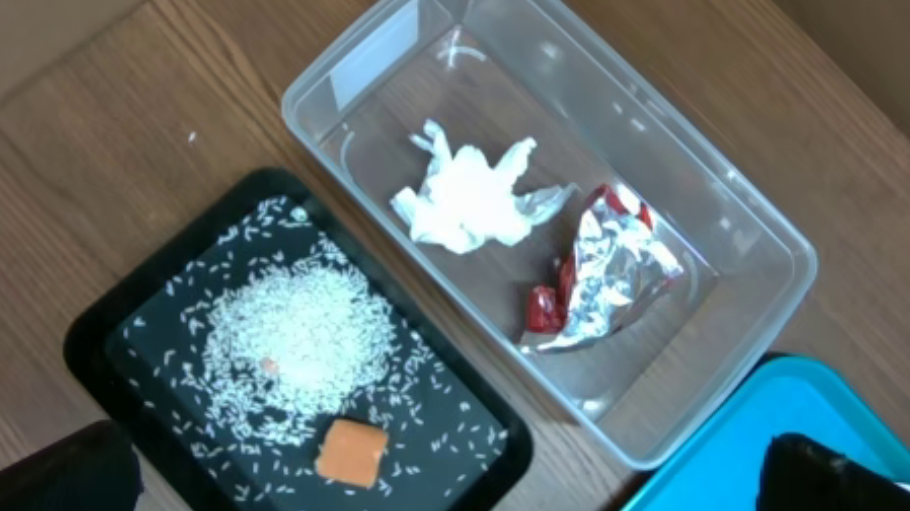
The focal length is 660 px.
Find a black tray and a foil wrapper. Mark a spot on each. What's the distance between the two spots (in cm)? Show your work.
Black tray: at (116, 357), depth ≈ 44.7 cm
Foil wrapper: at (621, 266), depth ≈ 44.6 cm
Difference in the image plane ≈ 34.9 cm
Depth difference = 44.7 - 44.6 = 0.1 cm
Straight-line distance = √(difference in the image plane² + depth difference²) = √(34.9² + 0.1²) = 34.9 cm
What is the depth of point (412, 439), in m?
0.458
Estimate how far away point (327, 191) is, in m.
0.488
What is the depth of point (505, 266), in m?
0.490
